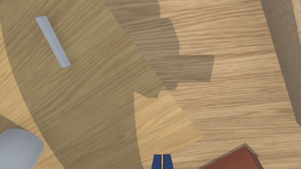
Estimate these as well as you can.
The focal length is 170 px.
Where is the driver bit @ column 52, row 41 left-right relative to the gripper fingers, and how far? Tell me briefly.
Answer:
Measured left/right from the fingertips, the driver bit @ column 52, row 41 sits 3.5 in left.
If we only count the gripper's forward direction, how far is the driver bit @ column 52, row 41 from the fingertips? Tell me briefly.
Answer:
The axial distance from the jaws to the driver bit @ column 52, row 41 is 2.6 in.
